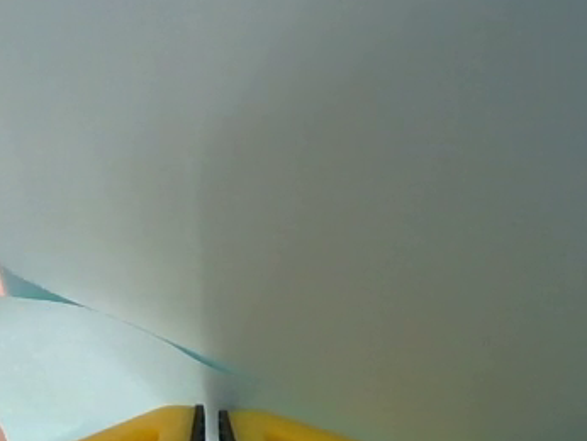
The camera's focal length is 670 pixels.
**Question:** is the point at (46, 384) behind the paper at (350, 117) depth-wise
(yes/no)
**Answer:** yes

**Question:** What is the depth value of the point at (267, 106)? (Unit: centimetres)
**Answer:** 6.7 cm

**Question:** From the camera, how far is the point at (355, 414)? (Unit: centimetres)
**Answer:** 7.9 cm

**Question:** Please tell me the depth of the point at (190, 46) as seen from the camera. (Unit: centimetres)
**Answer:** 6.9 cm

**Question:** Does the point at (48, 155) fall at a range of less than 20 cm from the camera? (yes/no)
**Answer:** yes

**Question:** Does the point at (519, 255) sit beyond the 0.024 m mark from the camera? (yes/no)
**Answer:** yes

